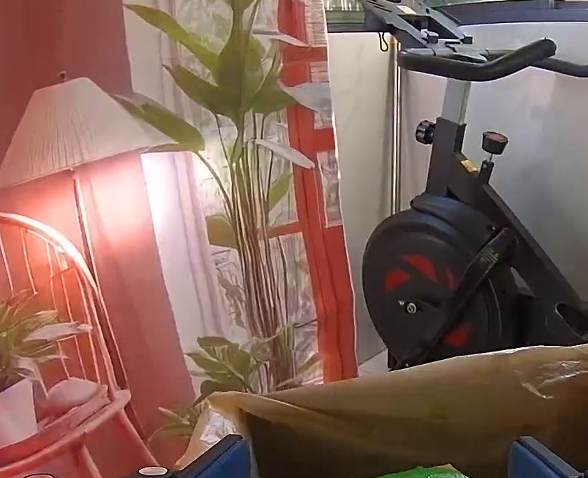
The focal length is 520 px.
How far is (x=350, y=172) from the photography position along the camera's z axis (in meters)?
1.450

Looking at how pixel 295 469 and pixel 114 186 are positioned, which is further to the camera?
pixel 114 186

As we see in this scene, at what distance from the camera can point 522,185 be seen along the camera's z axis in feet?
4.142

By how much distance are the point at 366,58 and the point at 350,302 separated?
73.2cm

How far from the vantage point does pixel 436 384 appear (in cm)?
25.3

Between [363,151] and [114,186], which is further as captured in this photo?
[363,151]

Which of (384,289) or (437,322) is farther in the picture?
(384,289)

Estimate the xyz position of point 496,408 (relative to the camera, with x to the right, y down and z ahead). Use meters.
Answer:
(0.104, 0.086, 0.245)

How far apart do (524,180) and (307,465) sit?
118.9cm

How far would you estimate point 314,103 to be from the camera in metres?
0.936

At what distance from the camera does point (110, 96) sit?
2.279ft

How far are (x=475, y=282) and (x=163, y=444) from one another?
0.710 meters

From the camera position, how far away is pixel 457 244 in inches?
43.34

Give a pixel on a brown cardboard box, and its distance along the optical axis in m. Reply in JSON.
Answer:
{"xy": [458, 401], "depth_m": 0.249}

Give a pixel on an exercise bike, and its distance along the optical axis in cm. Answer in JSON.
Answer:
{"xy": [500, 254], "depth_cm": 102.1}

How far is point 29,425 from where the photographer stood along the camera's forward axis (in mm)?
668

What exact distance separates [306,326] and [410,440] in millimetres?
754

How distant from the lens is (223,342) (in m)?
0.891

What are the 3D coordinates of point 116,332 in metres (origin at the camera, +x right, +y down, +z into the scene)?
(-0.274, 0.132, 0.756)
